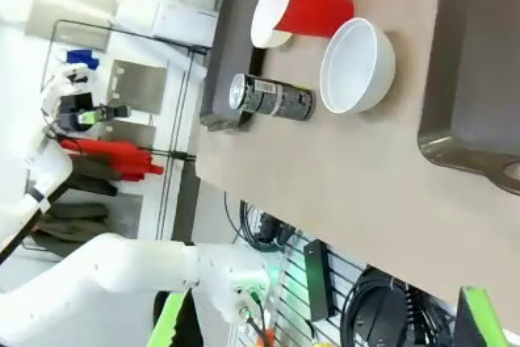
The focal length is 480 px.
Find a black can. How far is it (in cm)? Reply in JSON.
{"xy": [256, 95], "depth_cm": 64.2}
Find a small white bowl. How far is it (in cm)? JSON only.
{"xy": [349, 55], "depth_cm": 58.1}
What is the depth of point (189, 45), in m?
3.769
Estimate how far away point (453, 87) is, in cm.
44.7
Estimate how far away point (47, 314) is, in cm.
80.5
